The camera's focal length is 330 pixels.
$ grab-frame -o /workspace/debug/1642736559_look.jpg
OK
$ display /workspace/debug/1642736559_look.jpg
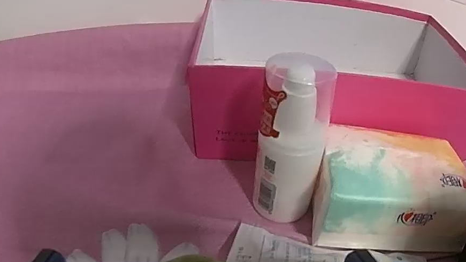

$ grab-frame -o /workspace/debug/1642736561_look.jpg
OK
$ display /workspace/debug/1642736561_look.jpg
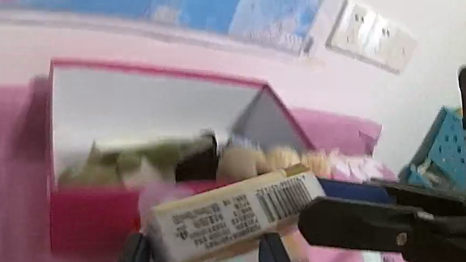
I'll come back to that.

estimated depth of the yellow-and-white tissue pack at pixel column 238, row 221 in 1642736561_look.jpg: 119 millimetres
